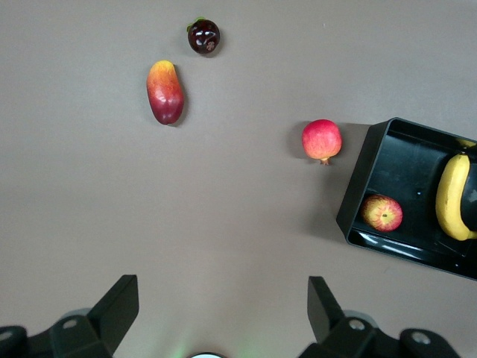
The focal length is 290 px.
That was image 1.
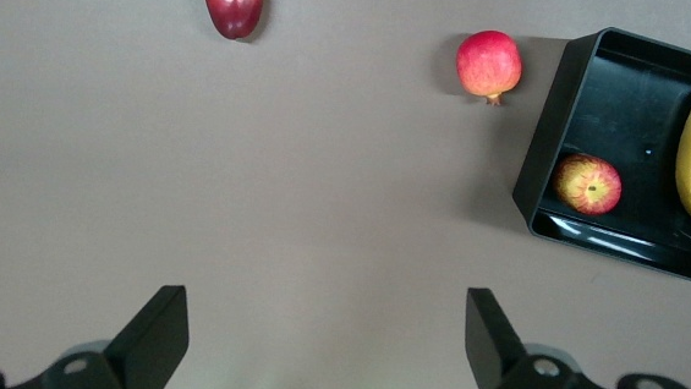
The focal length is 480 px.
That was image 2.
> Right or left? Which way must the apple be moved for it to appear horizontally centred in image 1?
left
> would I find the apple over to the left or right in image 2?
right
